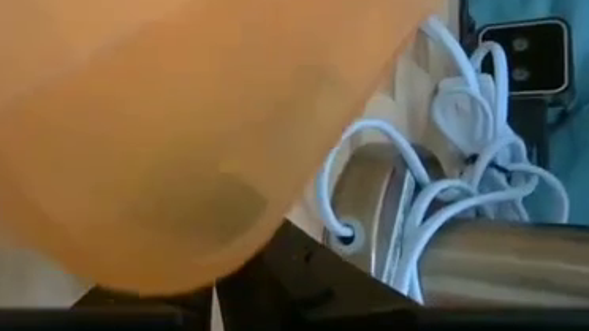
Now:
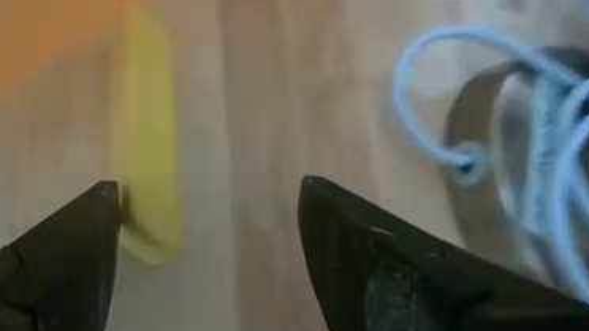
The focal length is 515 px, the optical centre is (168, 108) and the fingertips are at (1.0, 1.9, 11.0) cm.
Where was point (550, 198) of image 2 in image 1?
[400, 278]
